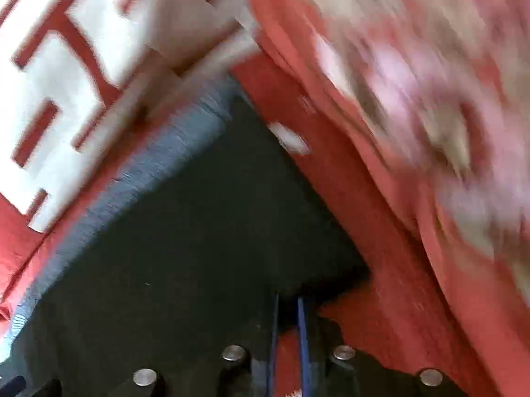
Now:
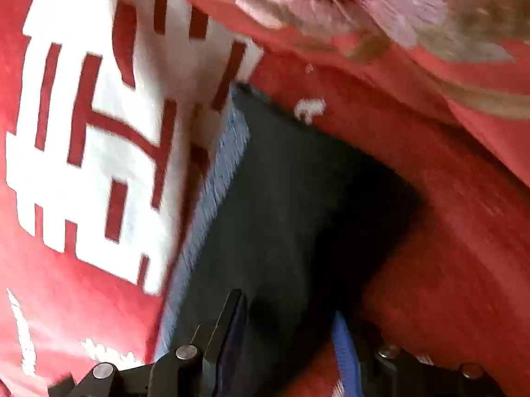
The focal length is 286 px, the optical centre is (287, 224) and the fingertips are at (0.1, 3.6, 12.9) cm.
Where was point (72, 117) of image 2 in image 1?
[43, 12]
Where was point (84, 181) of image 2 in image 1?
[17, 88]
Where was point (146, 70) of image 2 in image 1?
[147, 6]
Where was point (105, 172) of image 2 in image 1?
[42, 88]
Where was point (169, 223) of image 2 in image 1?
[83, 170]
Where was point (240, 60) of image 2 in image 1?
[228, 42]
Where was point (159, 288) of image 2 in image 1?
[45, 229]
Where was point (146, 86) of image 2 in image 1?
[137, 23]
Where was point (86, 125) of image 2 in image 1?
[52, 29]
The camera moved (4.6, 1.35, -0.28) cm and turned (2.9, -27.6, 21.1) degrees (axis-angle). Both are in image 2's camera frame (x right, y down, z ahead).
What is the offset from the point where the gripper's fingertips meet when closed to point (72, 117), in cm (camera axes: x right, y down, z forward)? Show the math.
Match in image 1: (43, 12)
Lens distortion: too large to triangulate
Depth ≈ 18.9 cm
Right of the camera ≈ -19.4 cm
Down from the camera ≈ -9.6 cm
Offset = (right, down, depth) − fingertips = (-19.4, -9.6, 18.9) − (0.1, 3.6, 12.9) = (-19.5, -13.2, 6.0) cm
If I closed now, would that point be between the fingertips? no
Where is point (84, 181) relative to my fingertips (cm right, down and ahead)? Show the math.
Match in image 1: (17, 88)
Lens distortion: too large to triangulate
Depth ≈ 22.6 cm
Right of the camera ≈ -19.9 cm
Down from the camera ≈ -4.2 cm
Offset = (right, down, depth) − fingertips = (-19.9, -4.2, 22.6) − (0.1, 3.6, 12.9) = (-20.0, -7.8, 9.7) cm
If I closed now, would that point be between the fingertips? no
